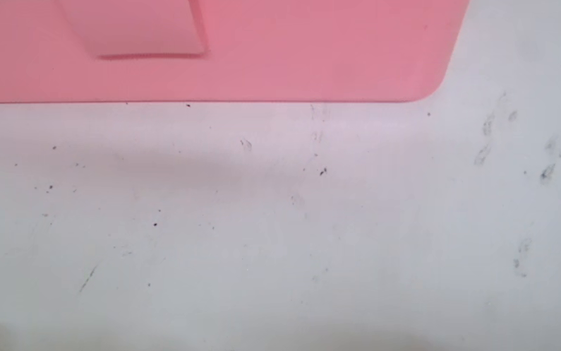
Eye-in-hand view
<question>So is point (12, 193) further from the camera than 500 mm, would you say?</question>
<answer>Nope</answer>
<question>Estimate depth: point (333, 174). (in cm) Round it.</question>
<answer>~19 cm</answer>
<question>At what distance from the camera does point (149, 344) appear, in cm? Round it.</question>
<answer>~16 cm</answer>
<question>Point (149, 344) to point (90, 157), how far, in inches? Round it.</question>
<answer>~4 in</answer>
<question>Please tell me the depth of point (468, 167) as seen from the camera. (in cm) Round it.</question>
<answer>~19 cm</answer>
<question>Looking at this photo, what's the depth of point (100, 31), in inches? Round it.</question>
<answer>~7 in</answer>
